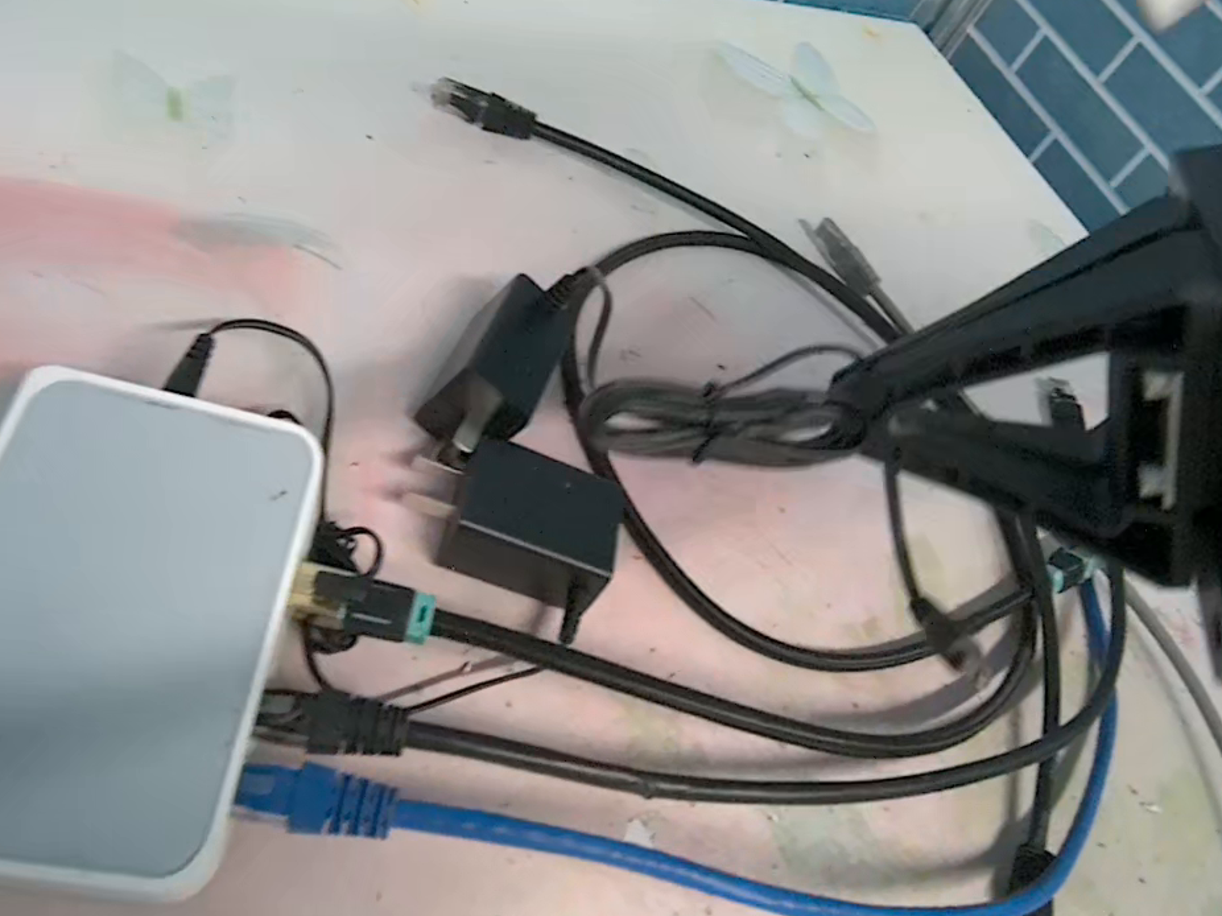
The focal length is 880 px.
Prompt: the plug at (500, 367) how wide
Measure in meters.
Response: Something like 0.031 meters.

